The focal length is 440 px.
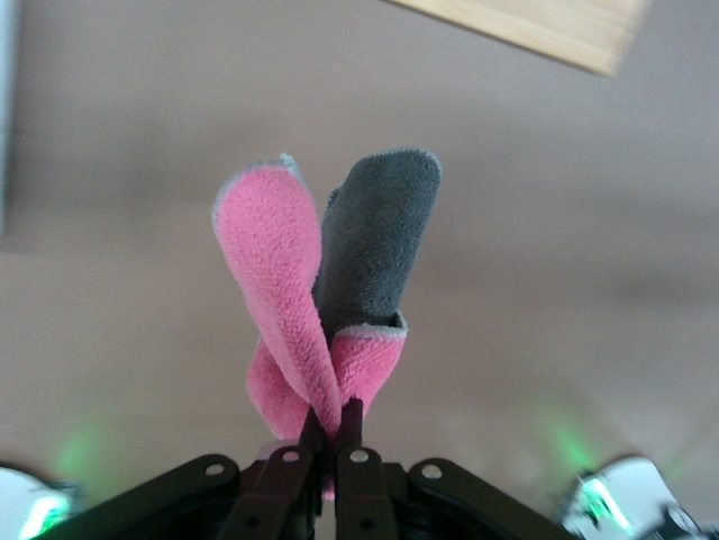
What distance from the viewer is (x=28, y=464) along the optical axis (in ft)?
1.862

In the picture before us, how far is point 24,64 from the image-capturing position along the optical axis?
1.187 ft

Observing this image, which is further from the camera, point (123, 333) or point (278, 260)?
point (123, 333)

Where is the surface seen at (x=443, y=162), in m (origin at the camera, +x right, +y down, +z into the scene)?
(0.086, -0.121, 0.470)

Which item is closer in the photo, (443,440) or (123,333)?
(123,333)

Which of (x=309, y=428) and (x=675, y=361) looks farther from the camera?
(x=675, y=361)

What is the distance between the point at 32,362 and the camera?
0.496m

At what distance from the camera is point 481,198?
1.634ft

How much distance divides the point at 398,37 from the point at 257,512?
417 mm

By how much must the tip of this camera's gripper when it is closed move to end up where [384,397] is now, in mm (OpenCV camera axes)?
(41, 113, 457)

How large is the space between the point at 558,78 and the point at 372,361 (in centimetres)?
42.2

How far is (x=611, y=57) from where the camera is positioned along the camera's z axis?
44.4 centimetres

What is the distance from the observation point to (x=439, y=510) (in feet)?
0.330

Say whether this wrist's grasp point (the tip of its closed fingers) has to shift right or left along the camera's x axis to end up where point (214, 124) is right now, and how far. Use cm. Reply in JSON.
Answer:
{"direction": "left", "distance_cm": 13.1}

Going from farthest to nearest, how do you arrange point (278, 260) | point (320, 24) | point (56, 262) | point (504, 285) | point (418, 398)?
point (418, 398) > point (504, 285) > point (56, 262) > point (320, 24) > point (278, 260)

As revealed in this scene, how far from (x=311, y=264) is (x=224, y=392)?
489 millimetres

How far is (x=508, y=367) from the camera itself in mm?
637

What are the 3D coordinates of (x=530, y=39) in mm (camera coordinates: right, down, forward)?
(163, -228, 420)

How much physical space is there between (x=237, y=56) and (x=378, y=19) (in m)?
0.131

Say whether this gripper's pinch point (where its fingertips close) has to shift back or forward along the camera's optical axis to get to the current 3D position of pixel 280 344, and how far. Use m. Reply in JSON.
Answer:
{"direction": "back", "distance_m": 0.029}

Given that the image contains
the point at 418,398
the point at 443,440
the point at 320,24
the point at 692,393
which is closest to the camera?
the point at 320,24

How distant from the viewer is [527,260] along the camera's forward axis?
0.551 meters

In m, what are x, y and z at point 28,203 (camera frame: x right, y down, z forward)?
(-0.321, -0.069, 0.414)

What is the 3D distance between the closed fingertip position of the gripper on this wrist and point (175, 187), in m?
0.353

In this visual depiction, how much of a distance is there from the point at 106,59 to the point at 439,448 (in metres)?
0.666

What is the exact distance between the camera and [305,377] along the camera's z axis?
0.446ft

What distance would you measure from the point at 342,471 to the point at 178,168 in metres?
0.390
